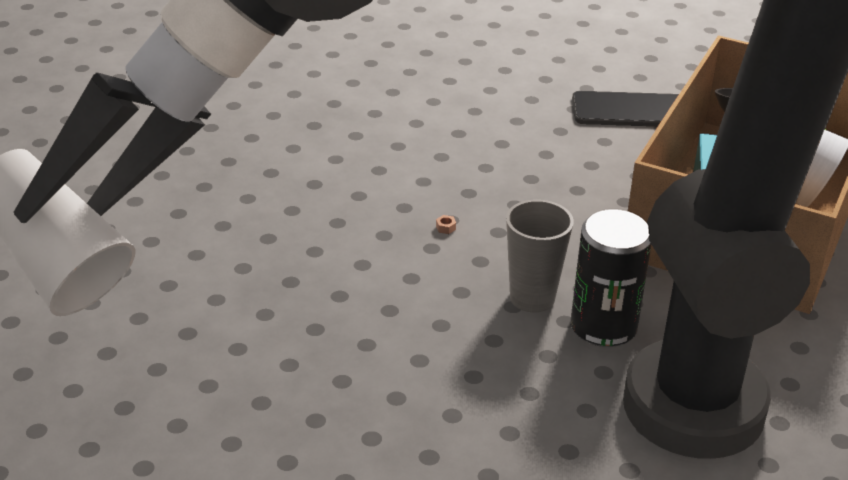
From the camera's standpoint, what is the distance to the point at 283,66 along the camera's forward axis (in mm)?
1649

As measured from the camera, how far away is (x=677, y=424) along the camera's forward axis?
1.10 m

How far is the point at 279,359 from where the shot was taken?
3.972 ft

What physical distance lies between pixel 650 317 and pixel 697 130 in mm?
342

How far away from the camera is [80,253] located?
0.84 metres

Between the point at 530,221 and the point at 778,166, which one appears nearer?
the point at 778,166

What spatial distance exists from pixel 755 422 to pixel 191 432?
19.55 inches

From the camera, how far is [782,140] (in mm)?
951

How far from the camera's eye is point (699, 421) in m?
1.11

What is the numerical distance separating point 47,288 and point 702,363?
0.55 meters

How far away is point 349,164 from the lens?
1474 mm

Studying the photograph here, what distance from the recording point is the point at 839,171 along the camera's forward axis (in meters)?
1.48

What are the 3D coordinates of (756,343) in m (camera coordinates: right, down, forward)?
(0.324, 0.101, 1.242)

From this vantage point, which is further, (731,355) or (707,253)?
(731,355)

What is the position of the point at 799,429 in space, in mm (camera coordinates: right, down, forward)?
(339, 171, 1151)

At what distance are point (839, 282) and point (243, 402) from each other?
624mm

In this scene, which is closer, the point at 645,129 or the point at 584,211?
the point at 584,211
